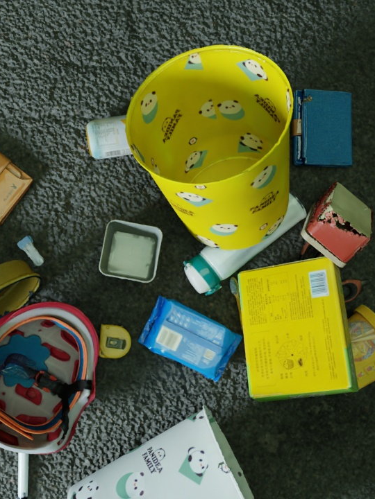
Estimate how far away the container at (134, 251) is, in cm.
105.5
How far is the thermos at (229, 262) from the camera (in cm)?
108.0
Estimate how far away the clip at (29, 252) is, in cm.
110.4
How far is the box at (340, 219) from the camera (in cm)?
102.3
